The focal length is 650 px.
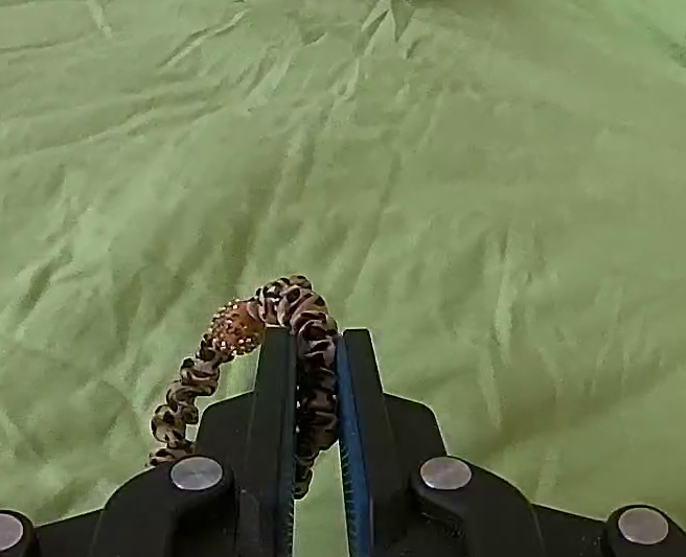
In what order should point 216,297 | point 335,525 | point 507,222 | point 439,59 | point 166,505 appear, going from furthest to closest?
point 439,59 → point 507,222 → point 216,297 → point 335,525 → point 166,505

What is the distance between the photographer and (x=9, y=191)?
0.741 ft

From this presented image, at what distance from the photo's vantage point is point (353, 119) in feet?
0.949

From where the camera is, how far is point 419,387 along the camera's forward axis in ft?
0.685

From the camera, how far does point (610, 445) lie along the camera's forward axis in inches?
7.95

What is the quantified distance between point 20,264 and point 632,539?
0.207 m

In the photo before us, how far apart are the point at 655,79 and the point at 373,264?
0.854 ft

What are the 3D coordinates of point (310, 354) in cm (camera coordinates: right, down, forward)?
(-0.6, 1.5, 12.2)

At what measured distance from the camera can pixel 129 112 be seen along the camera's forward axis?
268 mm

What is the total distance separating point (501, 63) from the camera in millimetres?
347

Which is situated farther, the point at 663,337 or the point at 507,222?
the point at 507,222

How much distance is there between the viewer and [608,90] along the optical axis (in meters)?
0.349

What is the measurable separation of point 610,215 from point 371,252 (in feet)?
0.394

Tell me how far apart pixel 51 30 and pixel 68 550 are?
307 millimetres

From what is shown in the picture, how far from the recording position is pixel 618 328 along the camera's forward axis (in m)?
0.236

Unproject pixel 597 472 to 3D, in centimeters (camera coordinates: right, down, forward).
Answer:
(8.4, 6.7, 19.4)

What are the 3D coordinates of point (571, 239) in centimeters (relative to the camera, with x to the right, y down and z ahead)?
(9.9, -1.4, 26.5)

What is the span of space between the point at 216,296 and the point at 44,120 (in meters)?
0.120

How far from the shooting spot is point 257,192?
0.251 metres

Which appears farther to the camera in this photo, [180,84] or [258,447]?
[180,84]

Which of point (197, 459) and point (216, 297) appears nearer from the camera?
point (197, 459)

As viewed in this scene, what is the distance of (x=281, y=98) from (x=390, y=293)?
4.58 inches

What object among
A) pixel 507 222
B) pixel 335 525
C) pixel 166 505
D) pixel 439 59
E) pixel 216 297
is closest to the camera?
pixel 166 505
